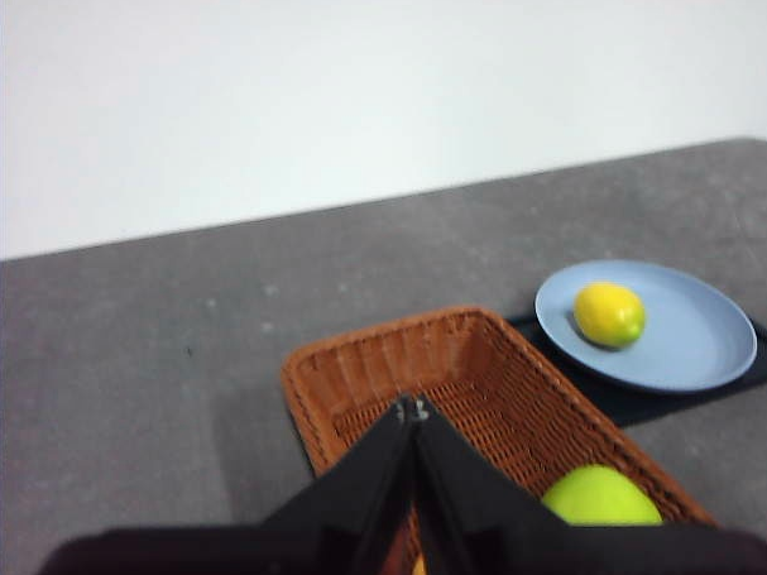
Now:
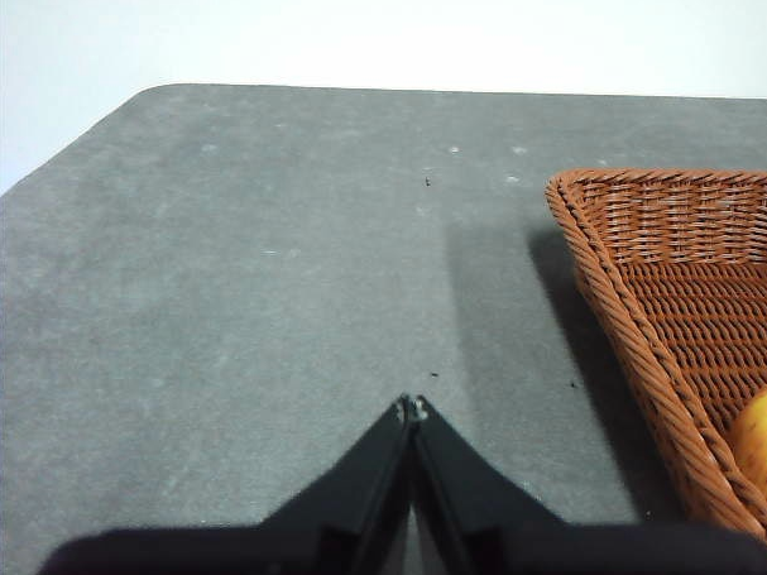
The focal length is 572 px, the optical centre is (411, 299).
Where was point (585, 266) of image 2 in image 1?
[311, 456]
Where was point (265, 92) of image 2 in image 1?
[6, 270]
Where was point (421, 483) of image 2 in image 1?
on the gripper
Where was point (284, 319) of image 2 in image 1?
hidden
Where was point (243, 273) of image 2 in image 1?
[19, 519]
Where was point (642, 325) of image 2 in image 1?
hidden
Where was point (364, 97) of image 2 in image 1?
[115, 255]
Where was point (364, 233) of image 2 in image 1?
[134, 432]
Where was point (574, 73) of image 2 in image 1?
[309, 194]
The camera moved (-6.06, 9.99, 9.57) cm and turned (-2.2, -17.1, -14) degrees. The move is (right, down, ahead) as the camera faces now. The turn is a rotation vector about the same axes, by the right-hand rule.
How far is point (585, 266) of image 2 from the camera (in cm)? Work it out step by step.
Same point in image 1: (311, 456)
Lens distortion: small
Without the rotation = (311, 456) rotated by (2.2, 17.1, 14) degrees = (450, 423)
Shift in y = 423 − 266 = 157 px
Pixels from centre = 423 − 299 = 124 px
Depth = (focal length × move down − pixels from centre × move ahead) ÷ shift = (572 × 9.99 − 124 × 9.57) ÷ 157 = (5714.28 − 1186.68) ÷ 157 = 4527.6 ÷ 157 = 28.8 cm
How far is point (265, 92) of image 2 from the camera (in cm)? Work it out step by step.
Same point in image 1: (6, 270)
Lens distortion: small
Without the rotation = (6, 270) rotated by (2.2, 17.1, 14) degrees = (238, 188)
Shift in y = 188 − 92 = 96 px
Pixels from centre = 188 − 299 = -111 px
Depth = (focal length × move down − pixels from centre × move ahead) ÷ shift = (572 × 9.99 − (-111) × 9.57) ÷ 96 = (5714.28 − (-1062.27)) ÷ 96 = 6776.55 ÷ 96 = 70.6 cm
